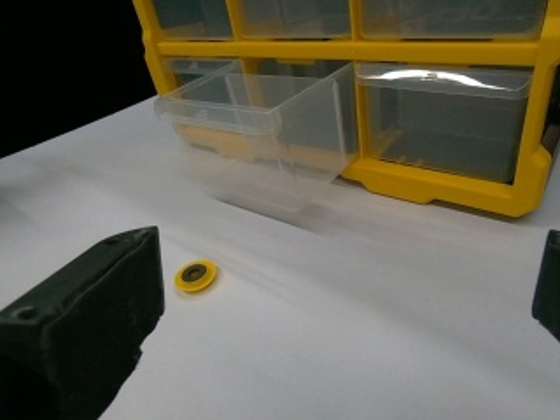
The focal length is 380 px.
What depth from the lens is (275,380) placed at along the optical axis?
0.20 meters

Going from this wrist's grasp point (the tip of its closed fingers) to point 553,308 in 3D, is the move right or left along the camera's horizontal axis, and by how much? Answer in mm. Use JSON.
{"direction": "right", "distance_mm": 40}

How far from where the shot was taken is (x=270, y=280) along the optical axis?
258 millimetres

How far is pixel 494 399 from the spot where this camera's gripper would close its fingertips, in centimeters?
12.4

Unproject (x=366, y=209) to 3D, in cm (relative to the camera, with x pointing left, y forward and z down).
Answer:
(-7.0, 30.2, -0.1)

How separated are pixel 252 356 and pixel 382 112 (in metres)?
0.20

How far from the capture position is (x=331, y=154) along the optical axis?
0.29 metres

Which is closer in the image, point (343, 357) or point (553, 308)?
point (553, 308)

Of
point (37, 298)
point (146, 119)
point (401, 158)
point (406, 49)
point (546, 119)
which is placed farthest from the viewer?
point (146, 119)

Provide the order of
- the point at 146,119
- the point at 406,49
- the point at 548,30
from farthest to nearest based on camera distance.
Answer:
the point at 146,119 > the point at 406,49 > the point at 548,30

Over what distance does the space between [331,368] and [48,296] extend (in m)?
0.16

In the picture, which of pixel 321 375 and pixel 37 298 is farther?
pixel 321 375

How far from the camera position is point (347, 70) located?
0.28m

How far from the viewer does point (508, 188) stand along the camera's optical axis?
9.94 inches

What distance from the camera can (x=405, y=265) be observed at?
0.797 ft

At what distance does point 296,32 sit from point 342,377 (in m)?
0.25

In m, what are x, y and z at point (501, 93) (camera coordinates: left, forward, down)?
(-0.134, 0.219, -0.070)

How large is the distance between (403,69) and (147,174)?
0.30 m

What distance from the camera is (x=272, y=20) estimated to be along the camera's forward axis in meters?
0.31

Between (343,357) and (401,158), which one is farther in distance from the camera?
(401,158)

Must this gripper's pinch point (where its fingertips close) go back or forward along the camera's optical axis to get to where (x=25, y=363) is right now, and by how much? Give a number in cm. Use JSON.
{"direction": "back", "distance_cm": 5.3}

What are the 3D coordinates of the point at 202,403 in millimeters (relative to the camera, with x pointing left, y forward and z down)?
(39, 196, 98)

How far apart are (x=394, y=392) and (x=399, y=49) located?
0.21m

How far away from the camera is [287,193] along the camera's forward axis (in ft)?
0.89

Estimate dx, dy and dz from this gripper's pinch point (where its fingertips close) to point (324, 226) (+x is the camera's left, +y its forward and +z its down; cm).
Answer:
(-1.7, 18.3, 0.6)

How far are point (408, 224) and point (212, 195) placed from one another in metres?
0.19

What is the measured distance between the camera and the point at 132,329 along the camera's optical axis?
0.257 feet
